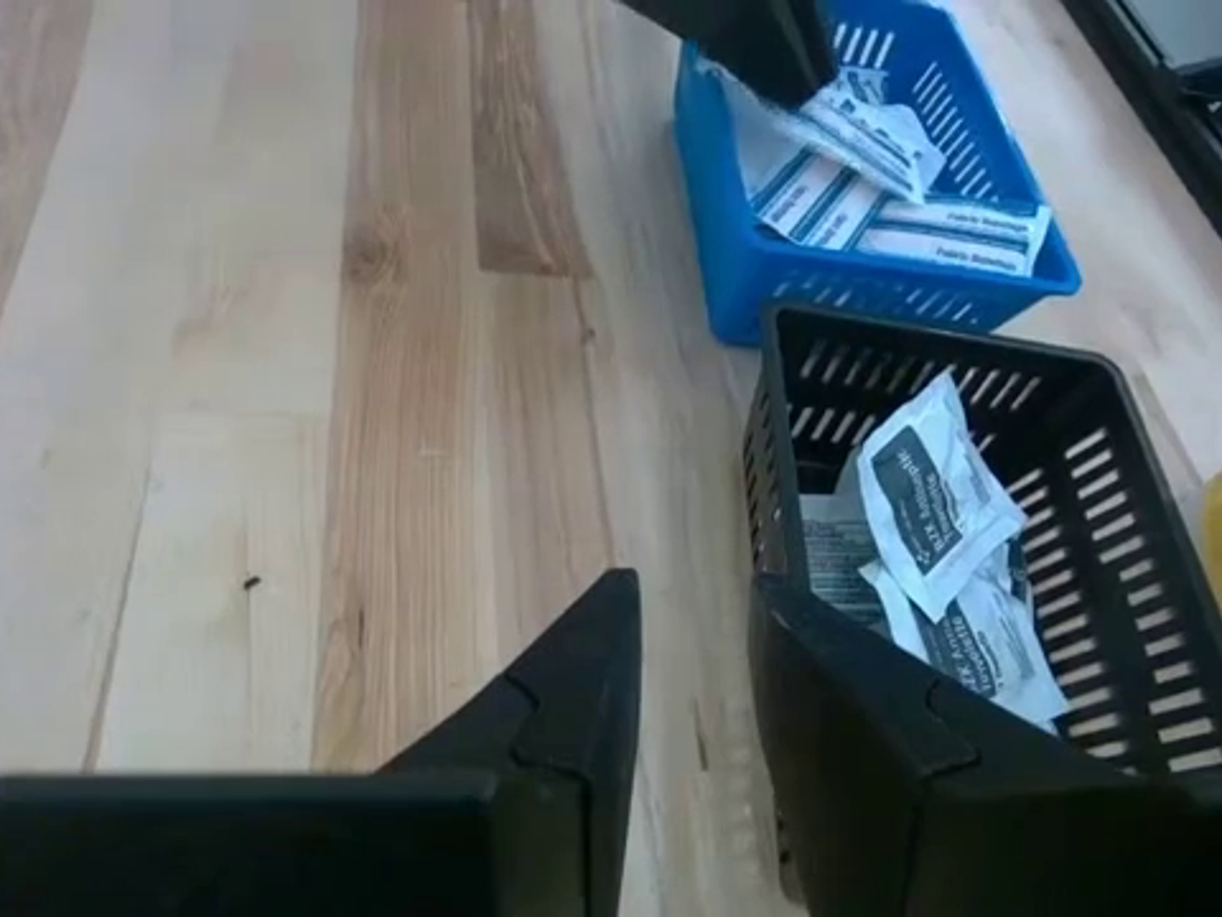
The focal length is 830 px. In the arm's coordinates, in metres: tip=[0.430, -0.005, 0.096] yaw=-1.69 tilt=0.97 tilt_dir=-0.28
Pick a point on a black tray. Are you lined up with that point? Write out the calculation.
Black tray: pixel (1126, 485)
Going straight down, the gripper lands at: (566, 788)
Gap right in the image ≈ 0.142 m
Gap up in the image ≈ 0.074 m
Image right, in the arm's axes = (cos(yaw), sin(yaw)) = (cos(-1.69), sin(-1.69)) = (-0.119, -0.993)
Image up, in the arm's axes = (-sin(yaw), cos(yaw)) = (0.993, -0.119)
Move = gap right × image right + gap up × image up = 0.142 × (-0.119, -0.993) + 0.074 × (0.993, -0.119) = (0.057, -0.150) m
Goal = tip + move = (0.430, -0.005) + (0.057, -0.150) = (0.487, -0.155) m
Length of the move = √(0.057² + (-0.150)²) = 0.160 m
Lined up (within 0.02 m)? 0.160 ≥ 0.02, so no
